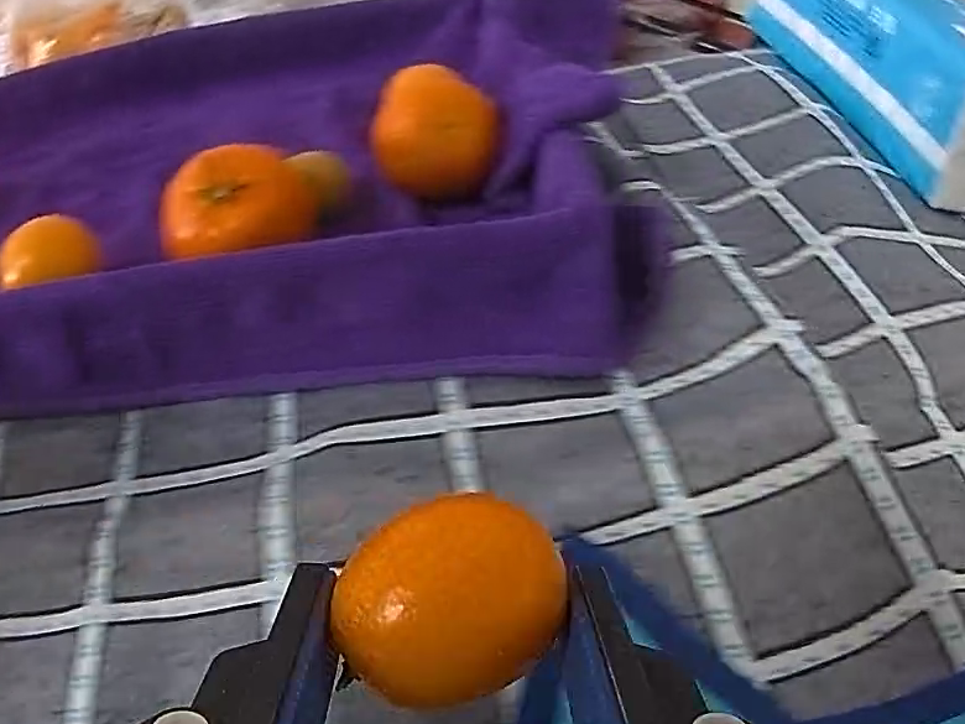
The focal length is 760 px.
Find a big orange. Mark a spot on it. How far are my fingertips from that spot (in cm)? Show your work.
Where the fingertips would meet: pixel (456, 603), depth ≈ 12.9 cm
Big orange: pixel (452, 598), depth ≈ 9.7 cm
Ahead = object depth - fingertip depth = 9.7 - 12.9 = -3.2 cm
Right of the fingertips ≈ -0.1 cm
Down from the fingertips ≈ -1.0 cm
Straight-line distance = √(ahead² + right² + down²) = √((-3.2)² + (-0.1)² + (-1.0)²) = 3.4 cm
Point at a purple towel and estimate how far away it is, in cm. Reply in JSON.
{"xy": [542, 274], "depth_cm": 17.2}
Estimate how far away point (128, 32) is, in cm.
33.9
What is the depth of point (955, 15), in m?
0.210
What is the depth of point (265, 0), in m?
0.344
